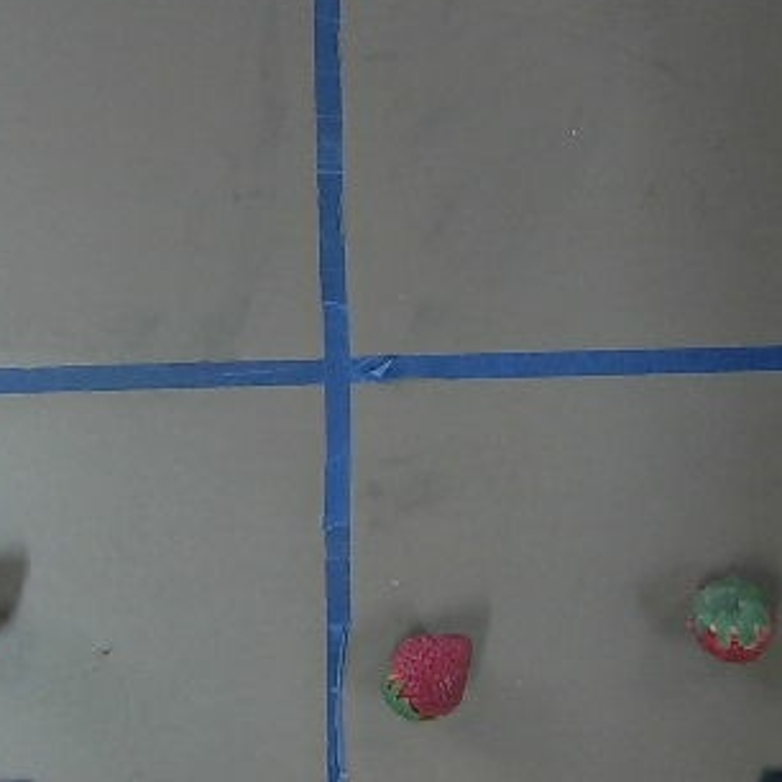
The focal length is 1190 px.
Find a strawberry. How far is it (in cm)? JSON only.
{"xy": [425, 686], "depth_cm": 44.6}
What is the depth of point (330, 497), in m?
0.466
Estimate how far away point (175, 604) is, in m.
0.468
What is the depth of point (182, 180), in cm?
44.9
